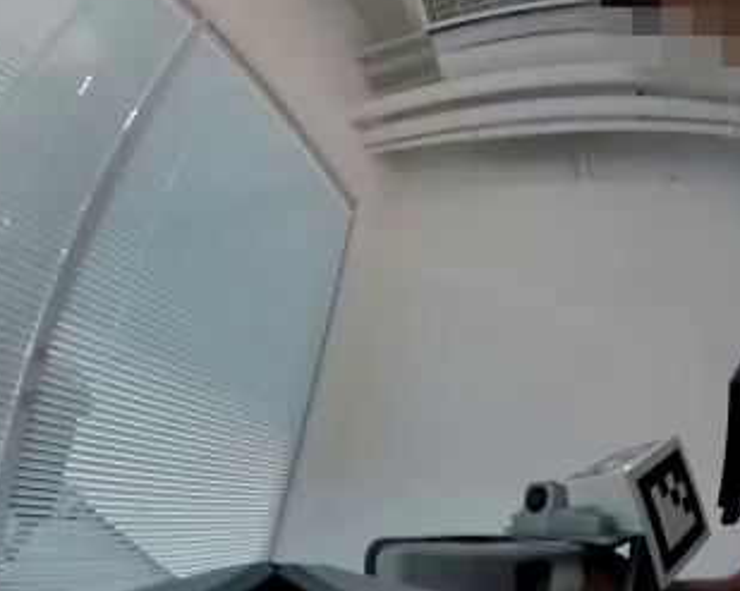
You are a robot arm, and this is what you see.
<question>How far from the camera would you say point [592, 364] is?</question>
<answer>141 cm</answer>
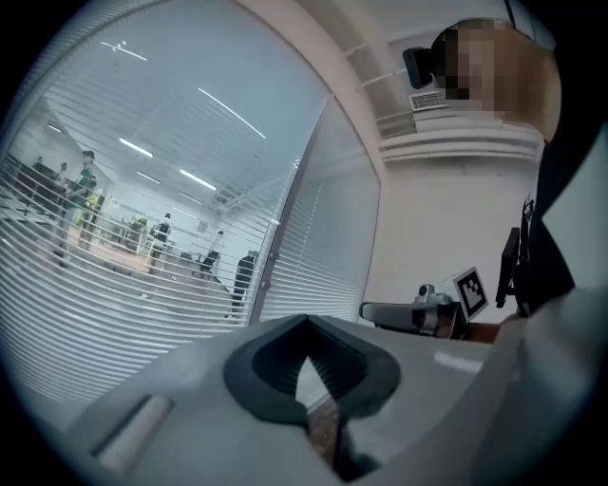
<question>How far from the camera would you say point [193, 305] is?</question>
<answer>31 cm</answer>
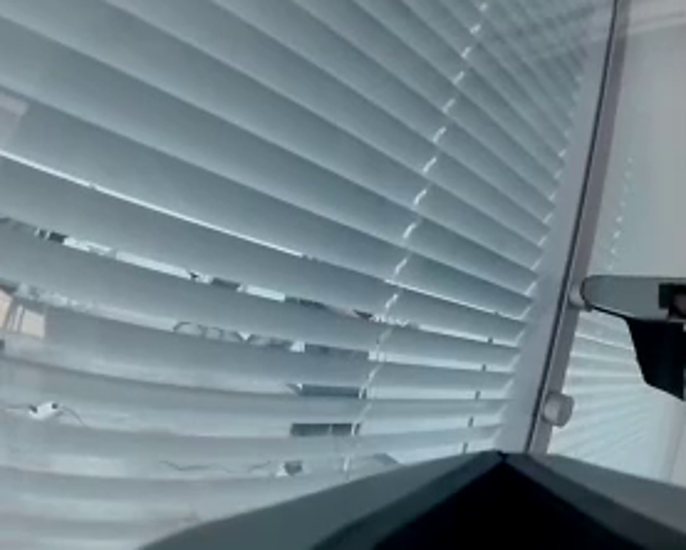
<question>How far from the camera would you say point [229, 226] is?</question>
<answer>18 cm</answer>
